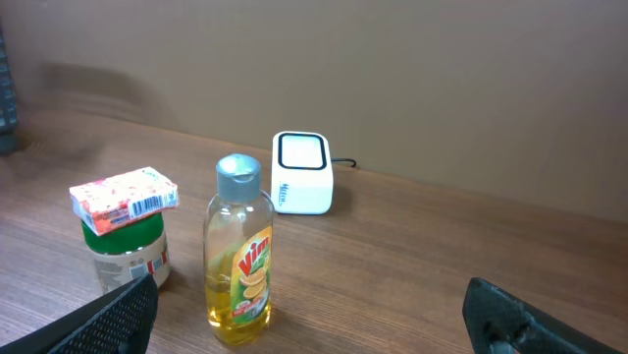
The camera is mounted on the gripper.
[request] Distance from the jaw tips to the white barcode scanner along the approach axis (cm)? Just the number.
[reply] 33.4
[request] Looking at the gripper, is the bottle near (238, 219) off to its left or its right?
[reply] left
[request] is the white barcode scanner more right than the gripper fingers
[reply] No
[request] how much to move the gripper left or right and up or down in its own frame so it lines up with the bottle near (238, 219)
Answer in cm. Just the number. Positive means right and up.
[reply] -5.2, -5.2
